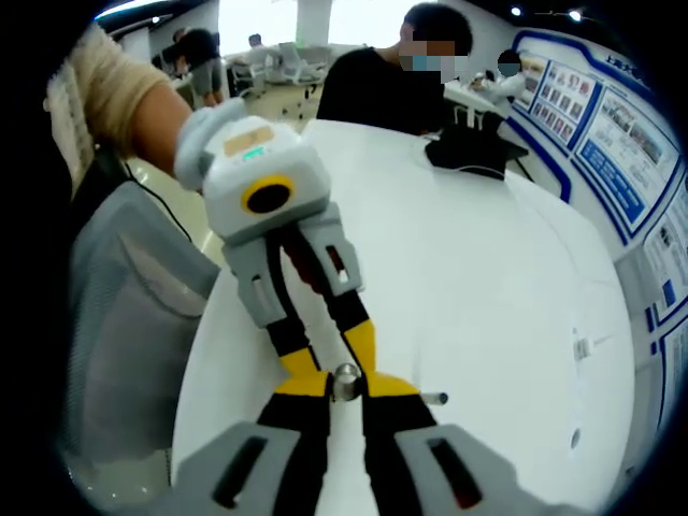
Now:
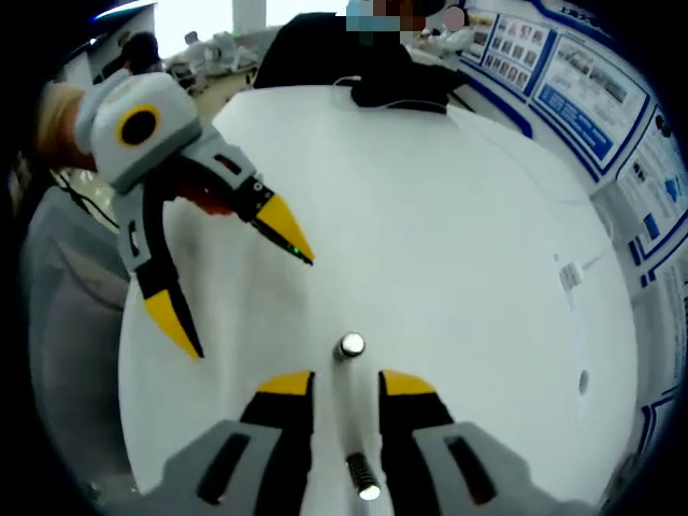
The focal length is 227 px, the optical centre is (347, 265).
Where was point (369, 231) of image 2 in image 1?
[439, 301]
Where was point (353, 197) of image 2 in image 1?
[428, 266]
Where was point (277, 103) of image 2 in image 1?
[357, 145]
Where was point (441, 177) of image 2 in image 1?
[496, 254]
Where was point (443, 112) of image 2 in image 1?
[501, 179]
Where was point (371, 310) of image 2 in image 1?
[433, 366]
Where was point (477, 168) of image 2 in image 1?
[525, 244]
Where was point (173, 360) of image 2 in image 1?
[254, 386]
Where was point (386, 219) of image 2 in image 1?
[452, 292]
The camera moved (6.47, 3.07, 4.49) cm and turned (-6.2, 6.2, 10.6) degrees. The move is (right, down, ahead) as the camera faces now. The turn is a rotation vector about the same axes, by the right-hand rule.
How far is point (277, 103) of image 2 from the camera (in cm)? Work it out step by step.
In image 1: (357, 145)
Lens distortion: too large to triangulate
Estimated depth ≈ 35.7 cm
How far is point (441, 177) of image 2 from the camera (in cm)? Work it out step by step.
In image 1: (496, 254)
Lens distortion: too large to triangulate
Estimated depth ≈ 28.5 cm
